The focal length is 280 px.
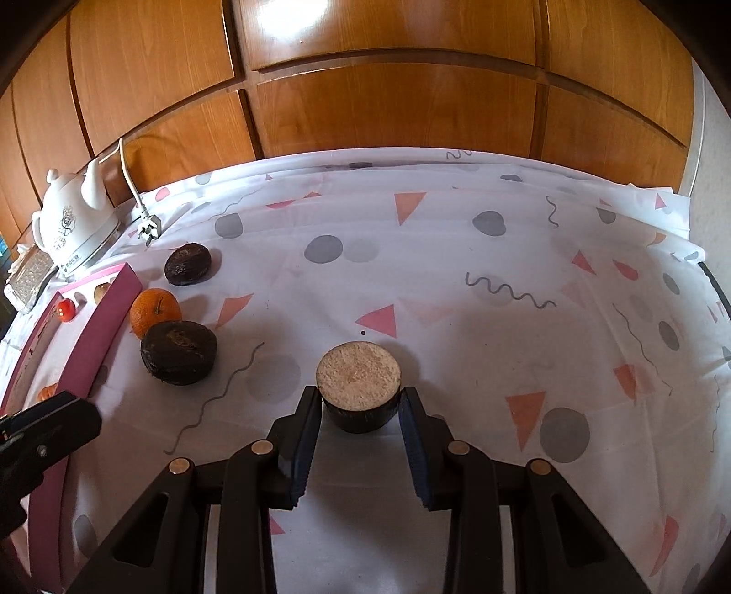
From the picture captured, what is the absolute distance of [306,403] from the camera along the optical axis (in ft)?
0.340

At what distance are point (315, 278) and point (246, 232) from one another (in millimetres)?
97

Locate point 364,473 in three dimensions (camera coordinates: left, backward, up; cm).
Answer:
(-0.2, -10.8, -6.6)

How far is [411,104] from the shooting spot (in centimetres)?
27.0

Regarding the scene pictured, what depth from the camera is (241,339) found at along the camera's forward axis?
0.538 feet

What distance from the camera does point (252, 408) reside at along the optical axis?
0.436 ft

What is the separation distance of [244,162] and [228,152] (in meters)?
0.031

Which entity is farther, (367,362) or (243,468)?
(367,362)

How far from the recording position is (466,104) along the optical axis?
0.257 metres

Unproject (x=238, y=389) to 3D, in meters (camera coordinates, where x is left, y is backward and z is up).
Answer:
(0.066, -0.141, -0.038)

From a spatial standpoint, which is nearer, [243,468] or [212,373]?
[243,468]

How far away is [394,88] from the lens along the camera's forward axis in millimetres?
256

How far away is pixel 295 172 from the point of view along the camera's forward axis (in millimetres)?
323

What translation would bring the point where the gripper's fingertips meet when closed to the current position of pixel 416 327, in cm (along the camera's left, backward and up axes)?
(-3.2, -3.1, 3.2)

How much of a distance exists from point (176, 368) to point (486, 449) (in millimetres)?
159

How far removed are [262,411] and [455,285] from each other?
0.463ft

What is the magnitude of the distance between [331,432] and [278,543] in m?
0.059

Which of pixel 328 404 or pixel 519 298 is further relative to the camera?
pixel 519 298

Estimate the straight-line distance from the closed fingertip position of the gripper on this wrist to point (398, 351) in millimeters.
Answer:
35

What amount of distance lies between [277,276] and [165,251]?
146 millimetres

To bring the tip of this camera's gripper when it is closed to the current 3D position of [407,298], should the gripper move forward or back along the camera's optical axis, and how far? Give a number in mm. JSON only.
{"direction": "forward", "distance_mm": 47}

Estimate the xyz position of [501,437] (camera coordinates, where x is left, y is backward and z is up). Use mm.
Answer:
(-66, -110, -55)

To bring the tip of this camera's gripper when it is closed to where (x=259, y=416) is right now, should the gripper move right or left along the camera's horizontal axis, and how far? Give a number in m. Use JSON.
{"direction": "left", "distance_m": 0.051}

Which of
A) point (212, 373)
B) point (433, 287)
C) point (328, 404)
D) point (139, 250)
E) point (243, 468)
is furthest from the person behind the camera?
point (139, 250)

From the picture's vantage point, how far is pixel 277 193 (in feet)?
0.959

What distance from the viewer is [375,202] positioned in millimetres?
215

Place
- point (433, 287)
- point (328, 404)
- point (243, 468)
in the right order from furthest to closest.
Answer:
point (433, 287) > point (328, 404) > point (243, 468)
